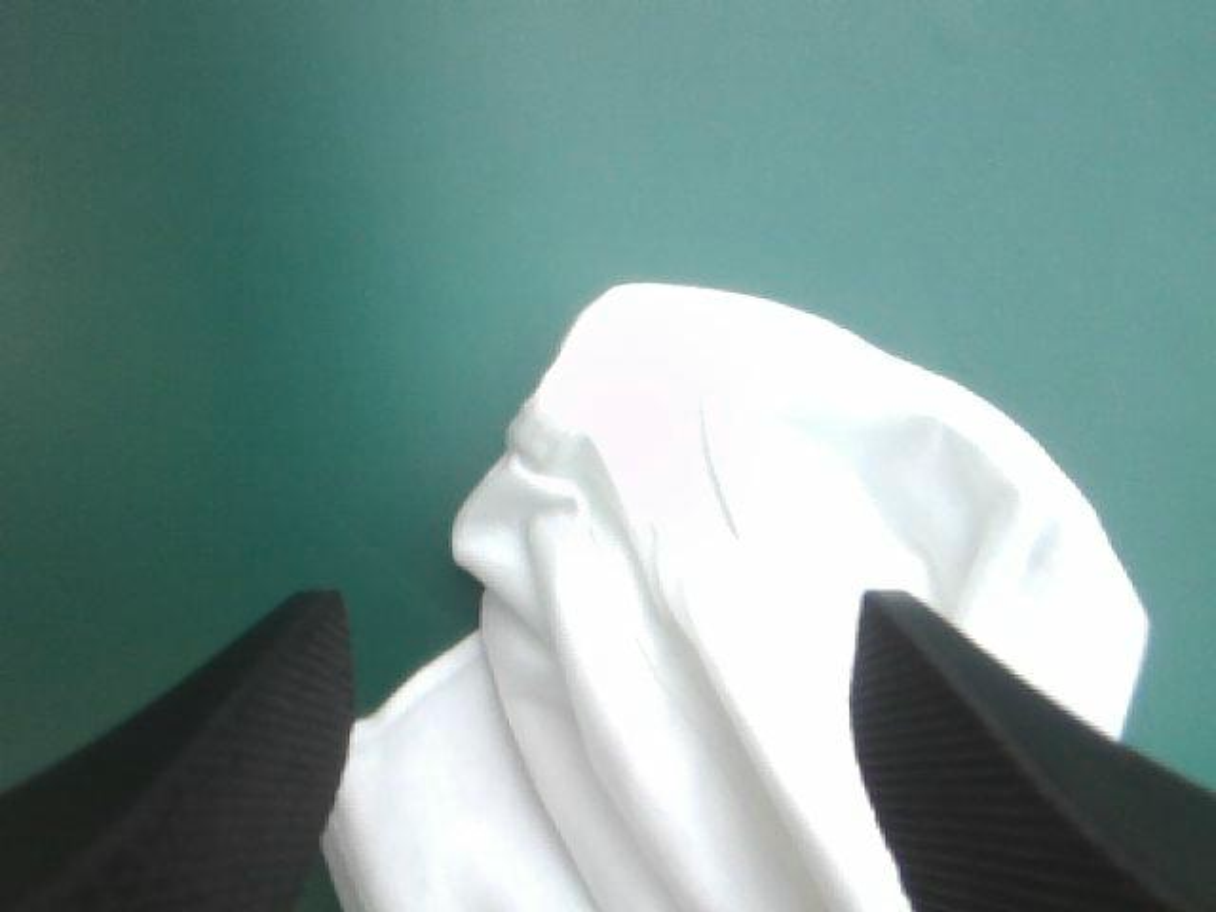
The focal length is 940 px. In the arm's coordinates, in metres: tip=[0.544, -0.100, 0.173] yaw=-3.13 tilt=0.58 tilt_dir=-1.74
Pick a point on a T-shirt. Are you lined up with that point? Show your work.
T-shirt: at (760, 572)
Spot straight below the gripper: (569, 636)
Error right in the image ≈ 0.043 m
Error up in the image ≈ 0.013 m
Image right, in the arm's axes = (cos(yaw), sin(yaw)) = (cos(-3.13), sin(-3.13)) = (-1.000, -0.012)
Image up, in the arm's axes = (-sin(yaw), cos(yaw)) = (0.012, -1.000)
Move = error right * image right + error up * image up = 0.043 * (-1.000, -0.012) + 0.013 * (0.012, -1.000) = (-0.043, -0.014) m
Goal = tip + move = (0.544, -0.100) + (-0.043, -0.014) = (0.501, -0.114) m
Distance to move = sqrt((-0.043)^2 + (-0.014)^2) = 0.045 m
Lined up (within 0.02 m)? 0.045 >= 0.02, so no
